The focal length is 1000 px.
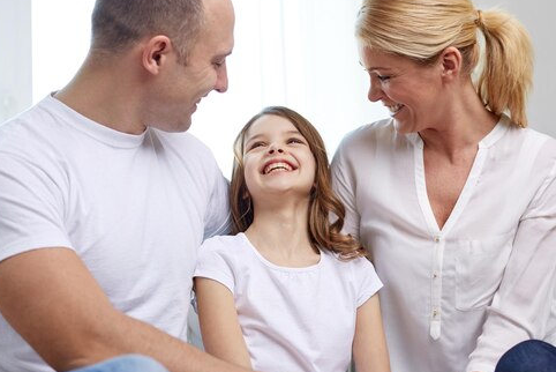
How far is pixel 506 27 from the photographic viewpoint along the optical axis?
1.93 metres

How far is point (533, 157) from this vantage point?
1918 millimetres

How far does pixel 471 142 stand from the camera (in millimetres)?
1963

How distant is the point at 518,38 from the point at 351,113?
113 centimetres

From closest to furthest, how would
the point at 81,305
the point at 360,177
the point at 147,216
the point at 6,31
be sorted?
the point at 81,305 < the point at 147,216 < the point at 360,177 < the point at 6,31

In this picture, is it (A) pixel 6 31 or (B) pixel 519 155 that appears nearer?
(B) pixel 519 155

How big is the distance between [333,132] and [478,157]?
3.60 feet

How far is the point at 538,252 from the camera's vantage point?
1.86 metres

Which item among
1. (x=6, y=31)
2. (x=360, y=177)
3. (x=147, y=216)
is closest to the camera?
(x=147, y=216)

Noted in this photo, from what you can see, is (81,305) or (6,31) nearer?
(81,305)

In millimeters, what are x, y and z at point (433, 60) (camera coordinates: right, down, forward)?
(293, -236, 1877)

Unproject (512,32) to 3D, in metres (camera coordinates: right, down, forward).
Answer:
(0.46, -0.30, 1.93)

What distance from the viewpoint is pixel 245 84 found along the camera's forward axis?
2.92 meters

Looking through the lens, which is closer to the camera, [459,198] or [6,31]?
[459,198]

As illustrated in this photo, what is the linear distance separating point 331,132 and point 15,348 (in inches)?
63.7

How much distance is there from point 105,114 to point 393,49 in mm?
552

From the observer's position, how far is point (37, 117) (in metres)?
1.62

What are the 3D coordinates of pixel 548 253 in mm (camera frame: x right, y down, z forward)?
(505, 126, 1855)

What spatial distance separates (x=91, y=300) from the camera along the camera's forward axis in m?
1.36

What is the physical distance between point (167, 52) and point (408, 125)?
53cm

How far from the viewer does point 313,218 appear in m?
1.91

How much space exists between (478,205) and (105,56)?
751 mm

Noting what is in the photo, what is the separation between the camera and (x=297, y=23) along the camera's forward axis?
9.77 ft
